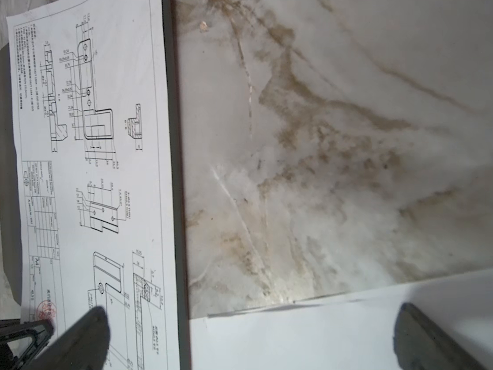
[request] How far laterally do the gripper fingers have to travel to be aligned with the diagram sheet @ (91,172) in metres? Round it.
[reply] Left: 0.13m
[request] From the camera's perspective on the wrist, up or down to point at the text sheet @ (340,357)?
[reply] Down
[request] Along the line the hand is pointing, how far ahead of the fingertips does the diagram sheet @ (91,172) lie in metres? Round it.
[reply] About 0.14m
